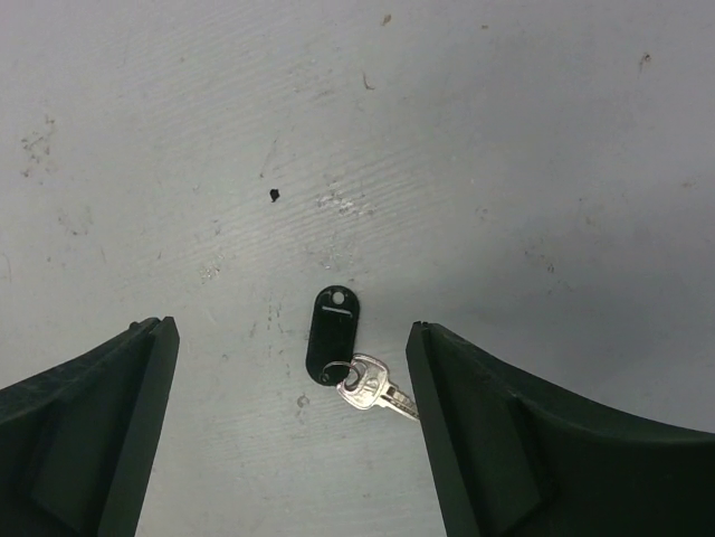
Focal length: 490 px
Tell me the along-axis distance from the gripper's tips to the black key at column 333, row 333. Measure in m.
0.044 m.
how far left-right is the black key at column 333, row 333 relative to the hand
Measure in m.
0.019 m to the right.
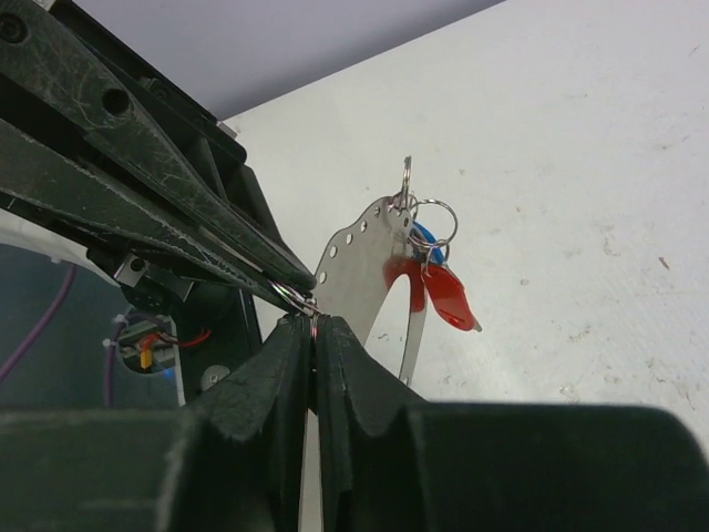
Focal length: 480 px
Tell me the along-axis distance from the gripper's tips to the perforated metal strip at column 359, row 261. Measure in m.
0.027 m.
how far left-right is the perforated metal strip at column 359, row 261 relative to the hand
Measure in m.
0.016 m to the right.
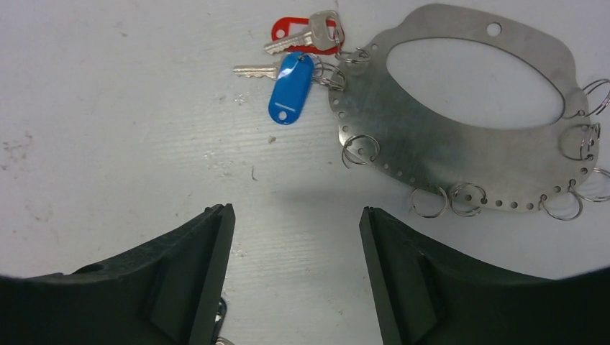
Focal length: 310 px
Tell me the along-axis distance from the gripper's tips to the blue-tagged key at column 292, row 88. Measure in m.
0.096 m.
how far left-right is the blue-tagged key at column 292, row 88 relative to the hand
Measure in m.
0.004 m to the left.
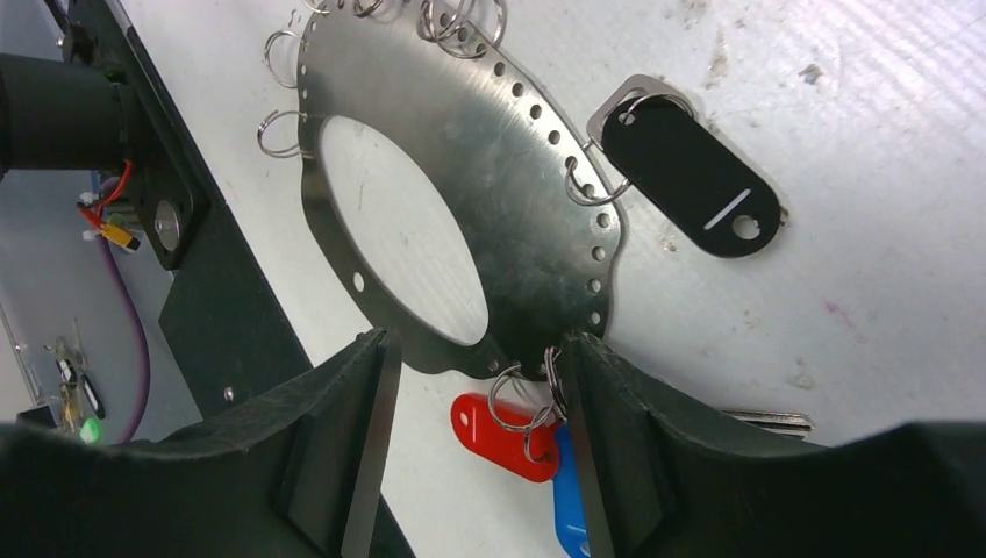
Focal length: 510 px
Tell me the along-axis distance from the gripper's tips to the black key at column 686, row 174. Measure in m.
0.016 m.
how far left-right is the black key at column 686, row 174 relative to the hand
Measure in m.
0.051 m to the right.
